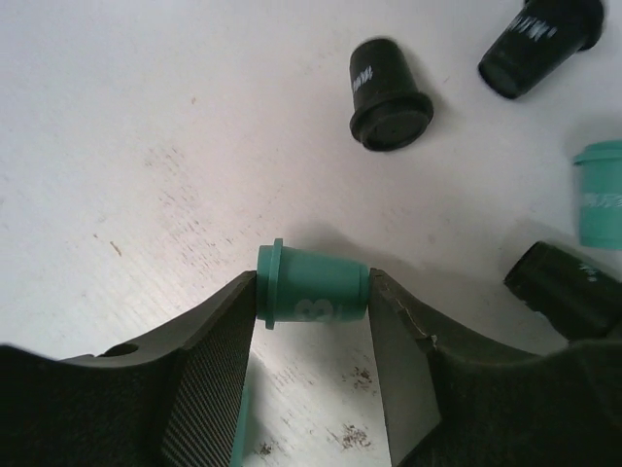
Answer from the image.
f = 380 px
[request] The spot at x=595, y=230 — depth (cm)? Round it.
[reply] 15
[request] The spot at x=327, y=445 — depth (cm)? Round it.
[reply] 17
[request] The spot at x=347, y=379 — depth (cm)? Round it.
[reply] 18
